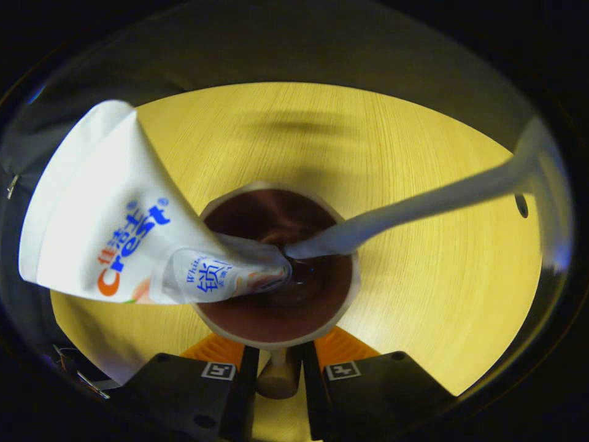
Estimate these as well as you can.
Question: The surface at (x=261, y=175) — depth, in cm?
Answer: 21

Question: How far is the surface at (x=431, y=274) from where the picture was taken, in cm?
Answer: 16

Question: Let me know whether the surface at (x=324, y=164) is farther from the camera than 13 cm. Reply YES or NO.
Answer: YES

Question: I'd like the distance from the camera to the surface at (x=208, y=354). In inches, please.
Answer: 3

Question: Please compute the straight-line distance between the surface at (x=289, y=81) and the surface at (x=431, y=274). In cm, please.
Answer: 35

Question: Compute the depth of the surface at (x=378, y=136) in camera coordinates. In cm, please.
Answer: 21

